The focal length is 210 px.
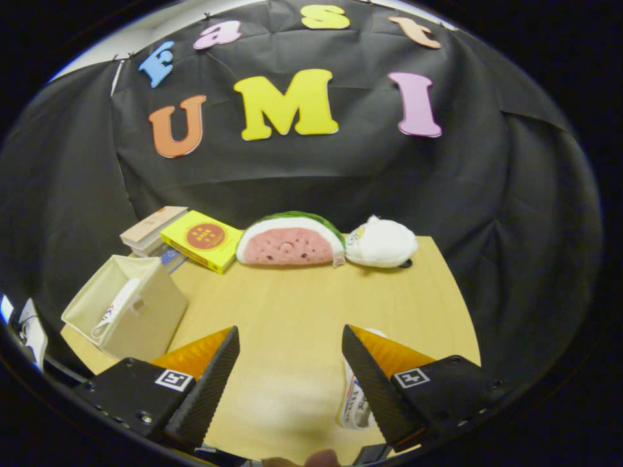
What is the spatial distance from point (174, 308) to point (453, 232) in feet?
3.389

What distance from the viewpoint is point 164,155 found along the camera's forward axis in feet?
2.389

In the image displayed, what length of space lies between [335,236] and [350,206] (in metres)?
0.272

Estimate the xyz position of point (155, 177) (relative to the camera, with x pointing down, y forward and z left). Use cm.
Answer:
(-32.4, 77.6, 75.3)

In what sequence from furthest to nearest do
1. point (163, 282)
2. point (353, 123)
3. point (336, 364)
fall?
point (353, 123)
point (163, 282)
point (336, 364)

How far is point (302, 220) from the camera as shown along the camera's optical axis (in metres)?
0.531

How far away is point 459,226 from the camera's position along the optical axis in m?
0.745

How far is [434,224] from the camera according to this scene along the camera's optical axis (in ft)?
2.496

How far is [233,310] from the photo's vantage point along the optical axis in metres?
0.422

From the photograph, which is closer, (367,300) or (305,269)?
(367,300)

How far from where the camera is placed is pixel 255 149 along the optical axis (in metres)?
0.705

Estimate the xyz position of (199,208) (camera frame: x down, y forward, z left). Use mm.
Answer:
(-133, 843, 501)

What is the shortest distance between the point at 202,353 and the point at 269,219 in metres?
0.469

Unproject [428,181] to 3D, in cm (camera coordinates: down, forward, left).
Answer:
(-22.5, 68.3, -44.8)

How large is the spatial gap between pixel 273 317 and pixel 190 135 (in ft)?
2.810

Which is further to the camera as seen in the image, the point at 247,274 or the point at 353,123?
the point at 353,123

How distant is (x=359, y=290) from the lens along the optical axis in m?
0.477

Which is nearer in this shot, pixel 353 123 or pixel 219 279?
pixel 219 279

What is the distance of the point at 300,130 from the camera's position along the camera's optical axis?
2.150ft

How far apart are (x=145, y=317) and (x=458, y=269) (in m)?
1.214

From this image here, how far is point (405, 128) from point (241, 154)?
617mm

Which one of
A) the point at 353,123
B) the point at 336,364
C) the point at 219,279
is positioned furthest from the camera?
the point at 353,123

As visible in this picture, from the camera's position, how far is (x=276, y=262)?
1.790ft
